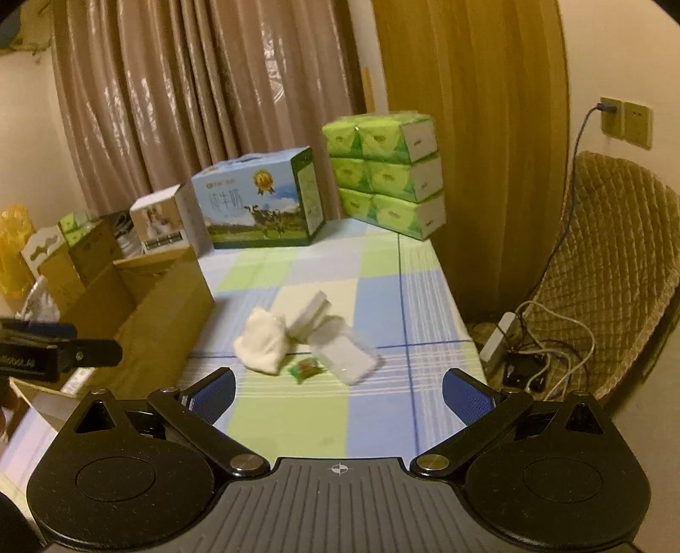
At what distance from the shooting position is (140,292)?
1.869ft

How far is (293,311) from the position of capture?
1.724ft

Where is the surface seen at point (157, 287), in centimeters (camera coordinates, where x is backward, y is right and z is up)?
(-40.4, -25.7, 1.0)

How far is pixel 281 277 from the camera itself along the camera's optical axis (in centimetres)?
61.8

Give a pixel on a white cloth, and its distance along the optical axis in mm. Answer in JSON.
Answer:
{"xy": [260, 344], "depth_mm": 429}

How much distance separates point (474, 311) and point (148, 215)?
969 millimetres

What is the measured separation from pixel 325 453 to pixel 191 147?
1651mm

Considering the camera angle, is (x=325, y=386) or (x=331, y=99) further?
(x=331, y=99)

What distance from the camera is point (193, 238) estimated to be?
74.0 centimetres

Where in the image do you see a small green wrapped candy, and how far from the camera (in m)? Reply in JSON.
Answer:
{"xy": [305, 369], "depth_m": 0.404}

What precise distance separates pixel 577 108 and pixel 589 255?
392 mm

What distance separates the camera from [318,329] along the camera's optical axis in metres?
0.47

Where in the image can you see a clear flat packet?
(346, 357)

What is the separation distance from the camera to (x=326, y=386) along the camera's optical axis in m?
0.39

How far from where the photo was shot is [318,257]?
0.66 meters

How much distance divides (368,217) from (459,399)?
668 millimetres

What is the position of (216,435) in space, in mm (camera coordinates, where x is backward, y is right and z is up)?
(-65, -29, -33)

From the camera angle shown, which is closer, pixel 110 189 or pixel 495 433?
pixel 495 433

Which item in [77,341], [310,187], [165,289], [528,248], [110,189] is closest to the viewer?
[77,341]

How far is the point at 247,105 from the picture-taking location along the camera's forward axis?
1314 mm

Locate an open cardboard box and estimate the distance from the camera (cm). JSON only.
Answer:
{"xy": [165, 298], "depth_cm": 42.1}
